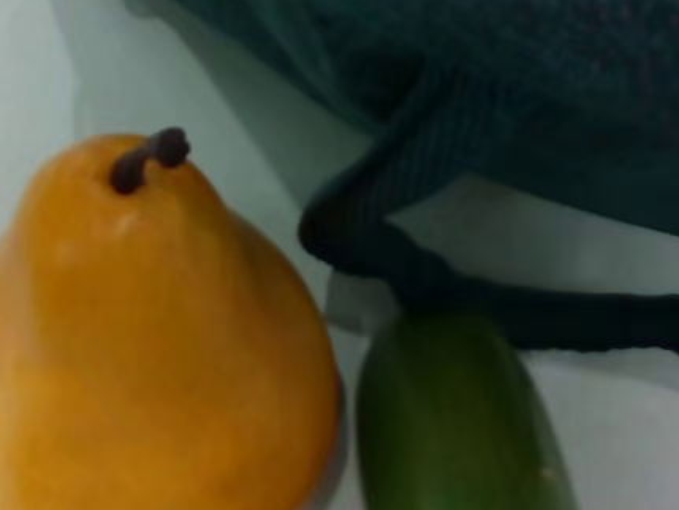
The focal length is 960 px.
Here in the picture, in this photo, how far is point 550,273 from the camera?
0.25 meters

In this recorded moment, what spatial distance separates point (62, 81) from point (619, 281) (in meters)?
0.15

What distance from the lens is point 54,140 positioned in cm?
24.0

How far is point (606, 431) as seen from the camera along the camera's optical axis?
0.768 feet

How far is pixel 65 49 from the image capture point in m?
0.25

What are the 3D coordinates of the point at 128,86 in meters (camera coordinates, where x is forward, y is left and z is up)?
(0.248, 0.055, 0.044)

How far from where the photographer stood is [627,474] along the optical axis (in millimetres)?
232

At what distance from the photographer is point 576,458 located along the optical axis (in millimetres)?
231

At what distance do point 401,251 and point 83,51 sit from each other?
101 millimetres

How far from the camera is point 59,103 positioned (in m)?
0.24

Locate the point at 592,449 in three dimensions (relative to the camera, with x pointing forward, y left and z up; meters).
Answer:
(0.232, -0.059, -0.045)

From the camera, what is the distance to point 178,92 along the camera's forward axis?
250 millimetres

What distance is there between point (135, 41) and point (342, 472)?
12.4cm

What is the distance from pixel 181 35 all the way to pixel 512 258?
0.10 metres

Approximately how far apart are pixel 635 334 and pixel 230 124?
11.4 centimetres

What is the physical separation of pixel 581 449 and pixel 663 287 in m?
0.05

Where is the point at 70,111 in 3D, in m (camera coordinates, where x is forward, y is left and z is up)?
(0.243, 0.069, 0.037)

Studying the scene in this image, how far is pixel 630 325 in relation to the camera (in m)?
0.24
